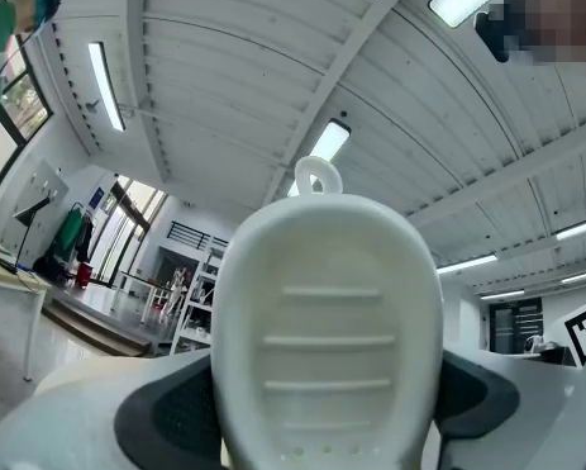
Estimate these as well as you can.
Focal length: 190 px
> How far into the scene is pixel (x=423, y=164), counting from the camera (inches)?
It's 65.9 inches away.
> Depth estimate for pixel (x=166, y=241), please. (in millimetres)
The camera is 5980 millimetres from pixel (x=166, y=241).
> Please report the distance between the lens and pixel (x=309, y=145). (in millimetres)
About 1962 millimetres from the camera.
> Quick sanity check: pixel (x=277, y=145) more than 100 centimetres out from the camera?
Yep.
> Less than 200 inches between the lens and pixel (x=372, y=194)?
Yep.
